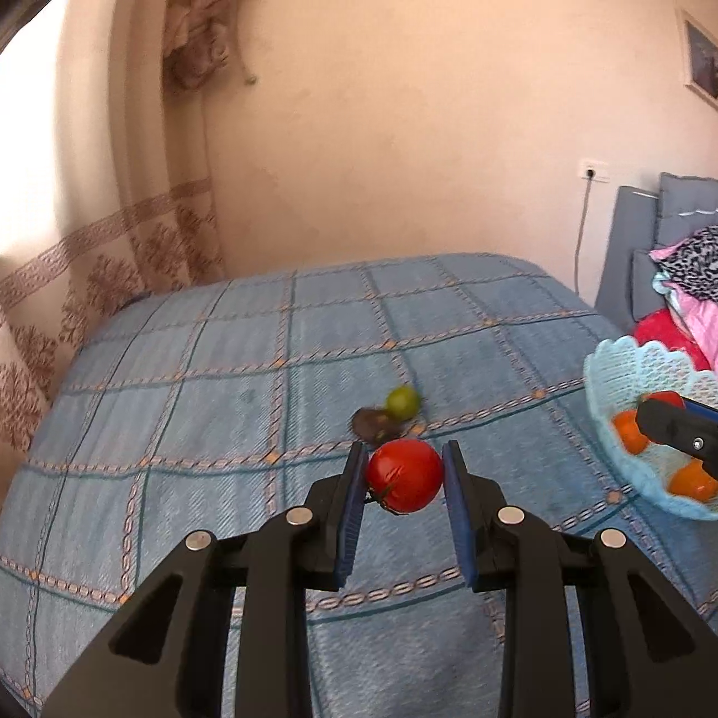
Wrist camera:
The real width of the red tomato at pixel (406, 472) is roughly 26 mm.
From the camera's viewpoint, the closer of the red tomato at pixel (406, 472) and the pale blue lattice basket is the red tomato.
